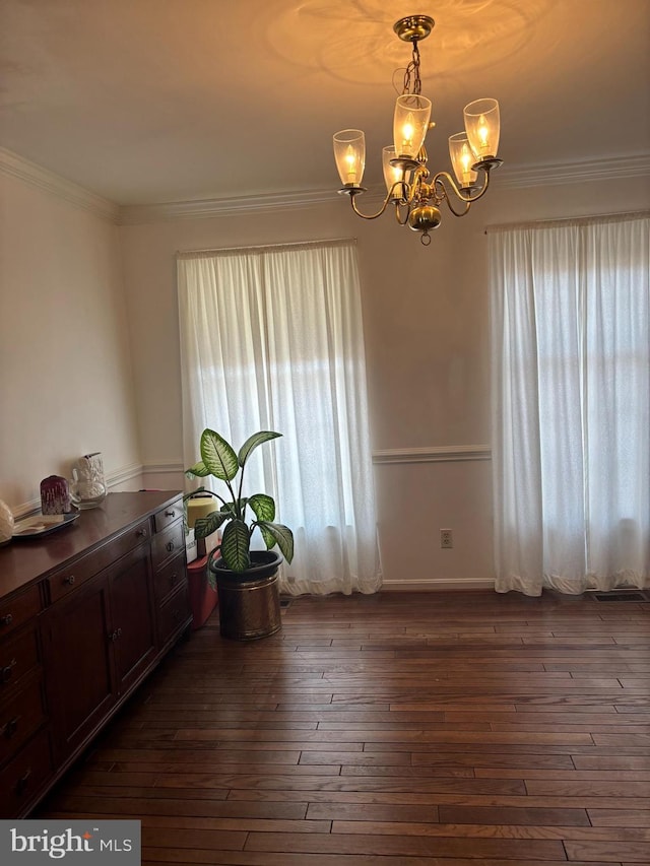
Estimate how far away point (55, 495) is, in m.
3.01
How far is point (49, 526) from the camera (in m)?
2.83
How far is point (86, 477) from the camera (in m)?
3.29
